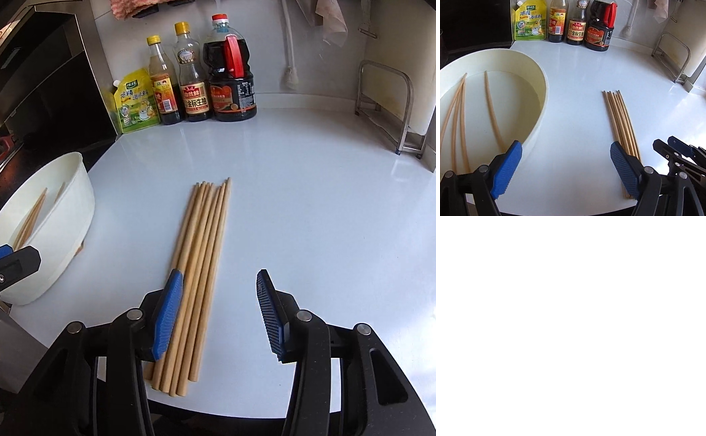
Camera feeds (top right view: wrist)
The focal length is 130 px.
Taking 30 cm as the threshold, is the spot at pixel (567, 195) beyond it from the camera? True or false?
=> False
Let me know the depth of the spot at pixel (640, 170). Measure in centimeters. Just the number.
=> 7.3
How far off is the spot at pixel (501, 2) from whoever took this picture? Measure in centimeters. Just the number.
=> 29.4
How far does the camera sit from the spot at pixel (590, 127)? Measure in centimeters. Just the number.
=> 24.5
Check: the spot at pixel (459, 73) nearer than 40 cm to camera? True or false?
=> True
